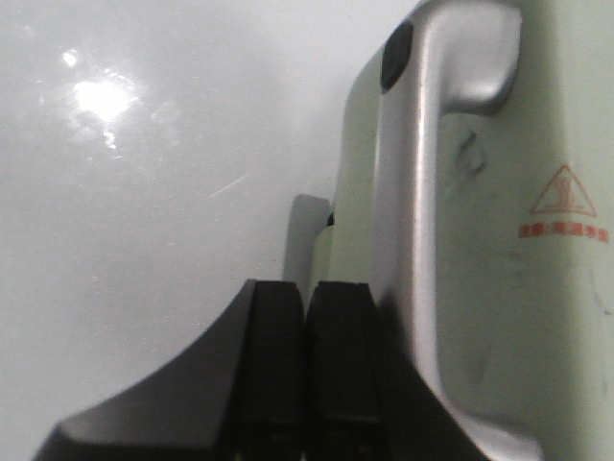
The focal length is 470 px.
(1) Camera-to-point (109, 351) range?
A: 0.612 m B: 0.288 m
Solution: B
(2) How far back from the lens is point (454, 17)?
A: 0.078 m B: 0.215 m C: 0.047 m D: 0.130 m
Solution: D
(3) distance camera point (535, 24)
A: 0.049 m B: 0.135 m C: 0.226 m D: 0.081 m
Solution: B
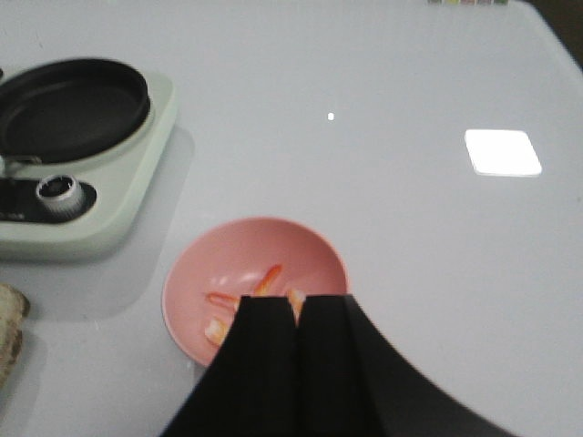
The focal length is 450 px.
(4) Camera-to-point (475, 102) range?
A: 0.834 m B: 0.578 m
Solution: B
(5) How far back from the lens is point (34, 360)?
A: 0.357 m B: 0.212 m C: 0.126 m
Solution: A
(6) distance camera point (487, 381)
A: 0.505 m B: 0.343 m
Solution: B
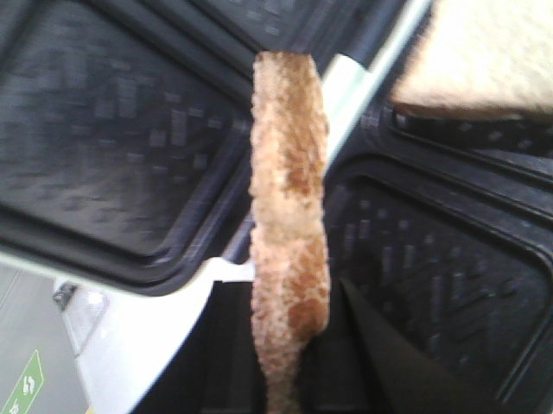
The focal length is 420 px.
(7) Camera-to-point (366, 268) range?
A: 0.853 m B: 0.199 m C: 0.412 m
Solution: B
(8) How far back from the lens is point (551, 153)?
A: 0.312 m B: 0.160 m
Solution: B
(9) distance camera point (149, 179)
A: 0.212 m B: 0.076 m C: 0.046 m D: 0.127 m
Solution: A
